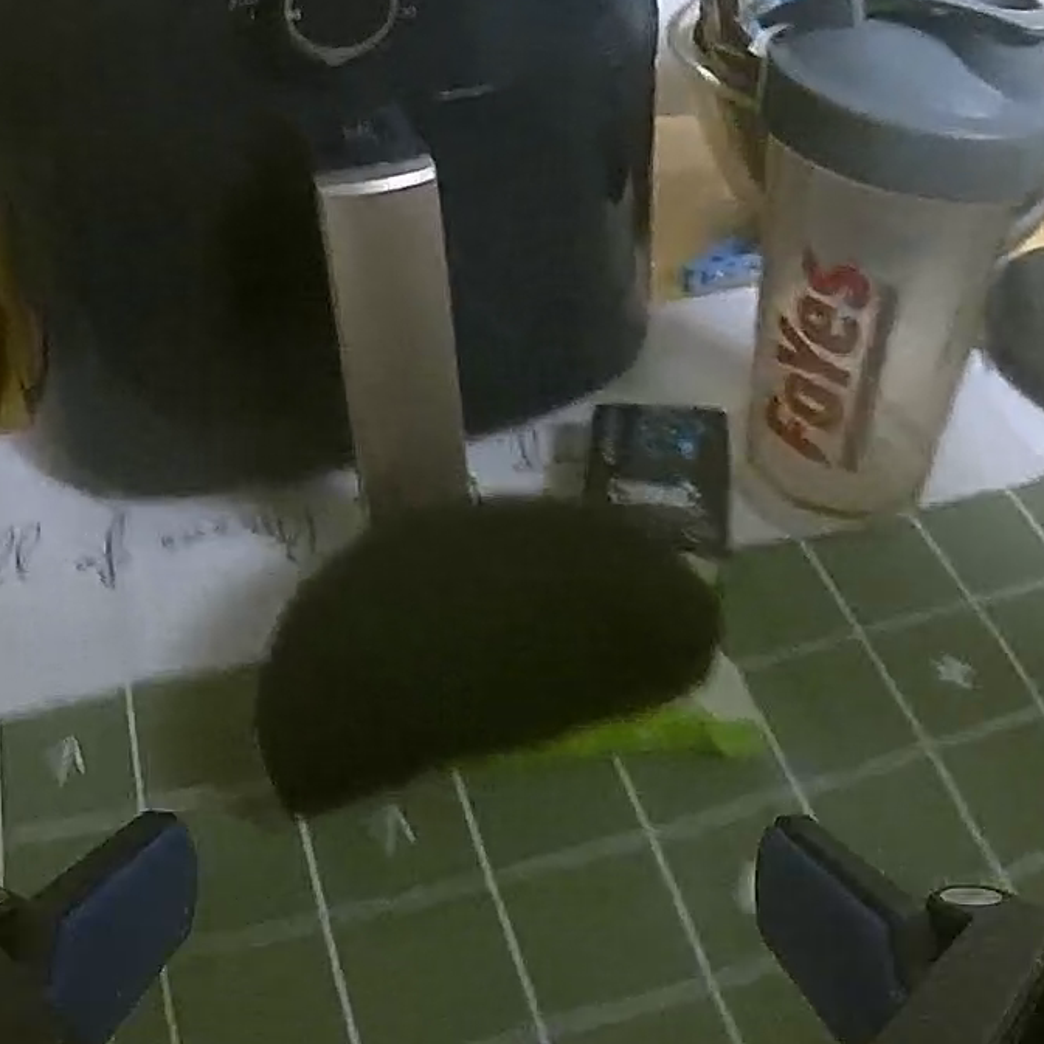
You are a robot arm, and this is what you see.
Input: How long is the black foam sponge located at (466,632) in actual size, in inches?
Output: about 4.6 inches
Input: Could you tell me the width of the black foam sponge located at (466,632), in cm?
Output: about 6.7 centimetres
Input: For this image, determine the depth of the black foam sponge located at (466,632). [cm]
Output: about 29.5 centimetres
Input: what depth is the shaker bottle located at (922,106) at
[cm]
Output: about 26.7 centimetres
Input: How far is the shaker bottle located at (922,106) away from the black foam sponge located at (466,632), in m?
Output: about 0.182 metres
